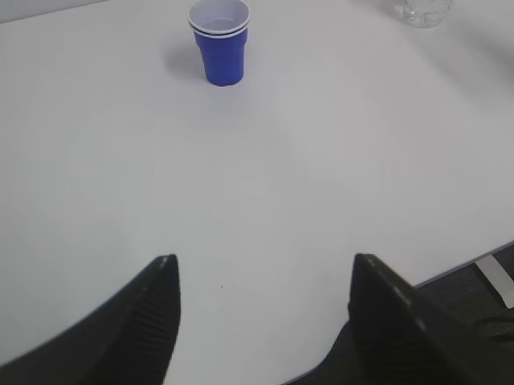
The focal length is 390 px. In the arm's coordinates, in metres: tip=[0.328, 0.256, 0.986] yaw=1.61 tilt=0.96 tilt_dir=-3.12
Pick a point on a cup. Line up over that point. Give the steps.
Cup: at (219, 42)
Spot straight below the gripper: (253, 384)
Gap right in the picture: about -0.042 m
Gap up in the picture: about 0.334 m
Picture right, in the arm's axes = (cos(yaw), sin(yaw)) = (cos(1.61), sin(1.61)) = (-0.039, 0.999)
Picture up, in the arm's axes = (-sin(yaw), cos(yaw)) = (-0.999, -0.039)
Move = gap right * picture right + gap up * picture up = -0.042 * (-0.039, 0.999) + 0.334 * (-0.999, -0.039) = (-0.332, -0.055) m
New position = tip + move = (0.328, 0.256) + (-0.332, -0.055) = (-0.004, 0.201) m
Length of the move = sqrt((-0.332)^2 + (-0.055)^2) = 0.337 m
Already lined up (within 0.02 m)? 0.337 >= 0.02, so no
